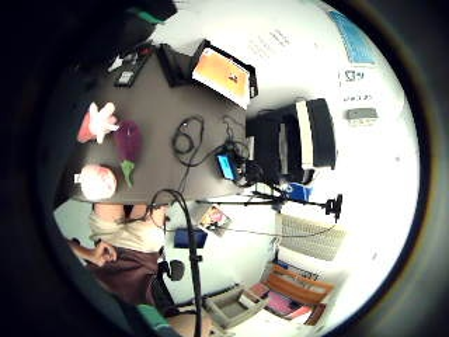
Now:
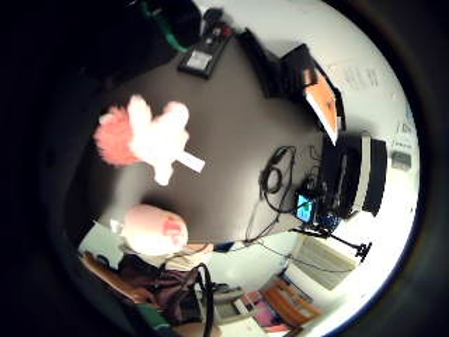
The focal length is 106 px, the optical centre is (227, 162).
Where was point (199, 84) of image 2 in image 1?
[125, 91]
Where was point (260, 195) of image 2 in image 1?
[174, 157]
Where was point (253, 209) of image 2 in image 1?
[170, 169]
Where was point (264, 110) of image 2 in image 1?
[169, 96]
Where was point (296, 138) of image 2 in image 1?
[205, 111]
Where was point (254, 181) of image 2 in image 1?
[165, 145]
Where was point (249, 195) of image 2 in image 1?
[163, 156]
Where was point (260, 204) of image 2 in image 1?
[176, 164]
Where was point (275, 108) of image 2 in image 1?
[179, 93]
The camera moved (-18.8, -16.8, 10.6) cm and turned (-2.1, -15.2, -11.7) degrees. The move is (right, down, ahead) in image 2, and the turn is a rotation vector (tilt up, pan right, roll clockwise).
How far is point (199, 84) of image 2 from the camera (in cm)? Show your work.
Same point in image 1: (125, 91)
Lens distortion: too large to triangulate
Depth by eye ≈ 21.3 cm
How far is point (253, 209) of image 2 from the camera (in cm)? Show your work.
Same point in image 1: (170, 169)
Lens distortion: too large to triangulate
Depth by eye ≈ 30.5 cm
